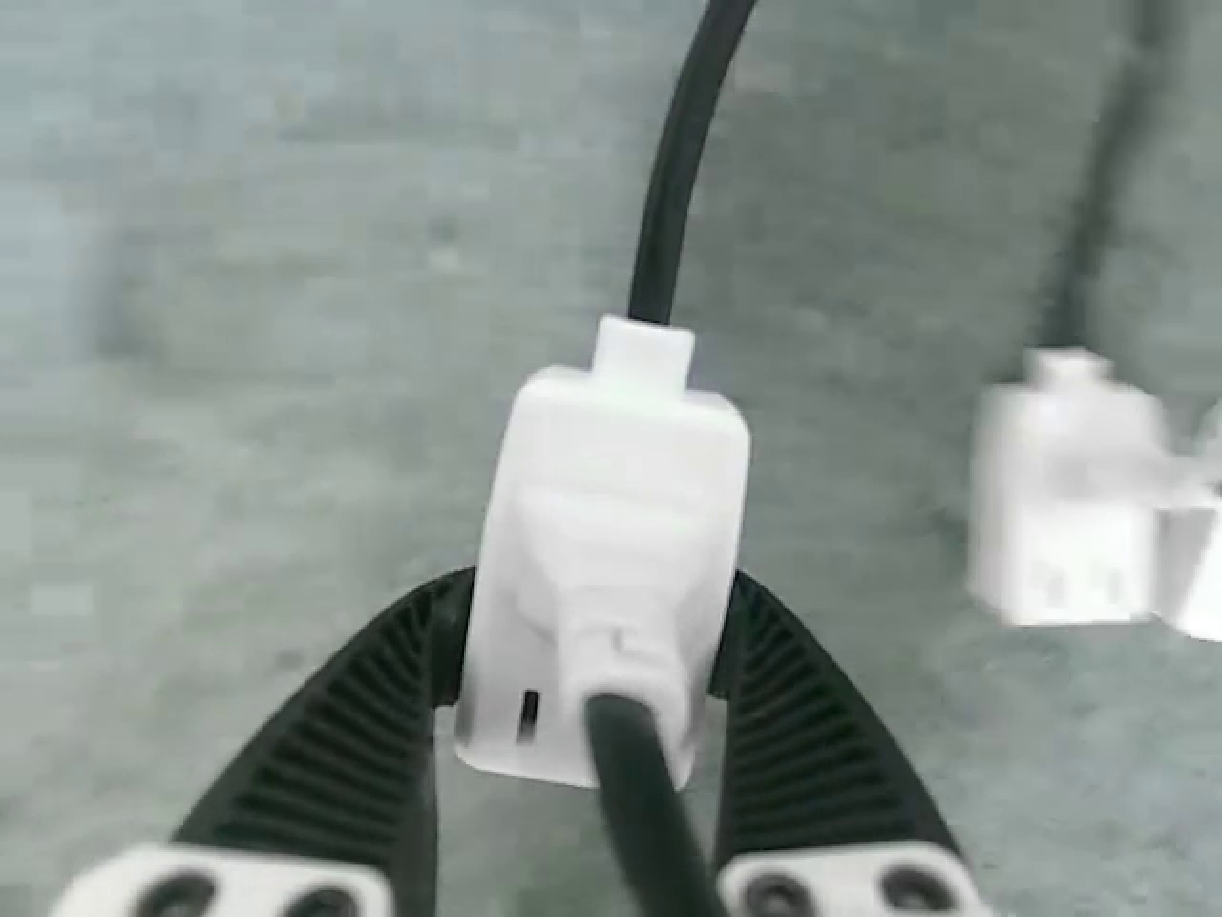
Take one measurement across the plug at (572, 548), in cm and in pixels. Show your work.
Actual size ≈ 3.5 cm
Edges: (483, 533), (731, 575)
Apparent size = sqrt((731 - 483)^2 + (575 - 533)^2) = 252 px
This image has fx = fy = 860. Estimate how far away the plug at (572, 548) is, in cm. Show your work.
Depth = focal length * actual size / apparent size = 860 * 3.5 / 252 = 11.9 cm
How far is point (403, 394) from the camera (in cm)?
19.4
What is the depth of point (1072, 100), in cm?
17.8
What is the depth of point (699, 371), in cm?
19.2
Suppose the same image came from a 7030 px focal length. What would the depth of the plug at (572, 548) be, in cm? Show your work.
Depth = focal length * actual size / apparent size = 7030 * 3.5 / 252 = 97.6 cm
